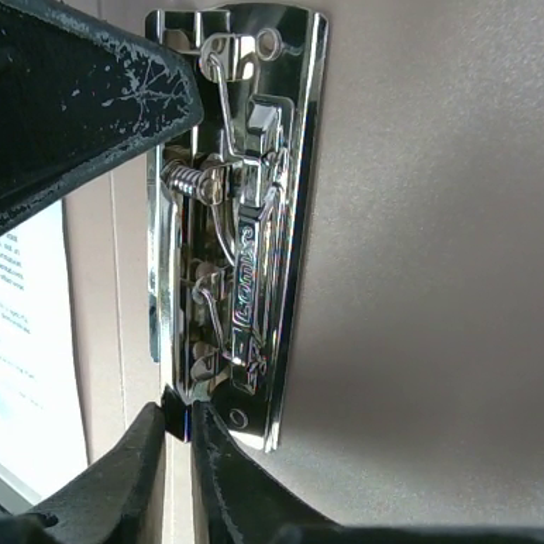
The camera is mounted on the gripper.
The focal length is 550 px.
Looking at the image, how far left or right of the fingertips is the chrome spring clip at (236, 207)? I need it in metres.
right 0.013 m
